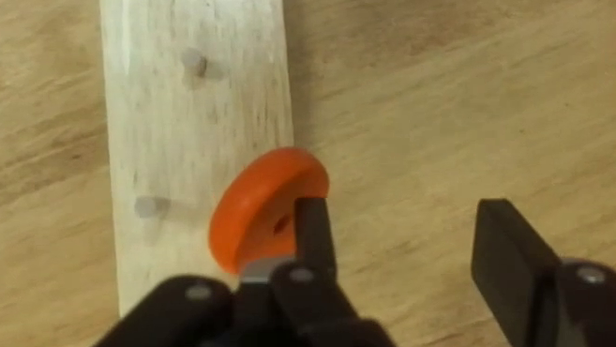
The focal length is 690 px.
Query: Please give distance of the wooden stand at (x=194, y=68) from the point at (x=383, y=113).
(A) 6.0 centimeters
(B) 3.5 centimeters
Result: A
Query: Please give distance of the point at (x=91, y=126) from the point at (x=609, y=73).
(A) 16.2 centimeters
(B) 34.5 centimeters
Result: A
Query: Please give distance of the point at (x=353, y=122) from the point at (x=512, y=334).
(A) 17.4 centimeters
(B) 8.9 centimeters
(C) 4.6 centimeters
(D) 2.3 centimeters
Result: B
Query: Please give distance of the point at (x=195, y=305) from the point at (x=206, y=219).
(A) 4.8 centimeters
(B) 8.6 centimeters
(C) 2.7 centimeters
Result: B
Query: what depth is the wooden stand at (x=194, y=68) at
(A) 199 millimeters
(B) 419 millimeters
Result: A
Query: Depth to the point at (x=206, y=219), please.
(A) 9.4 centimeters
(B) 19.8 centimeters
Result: B
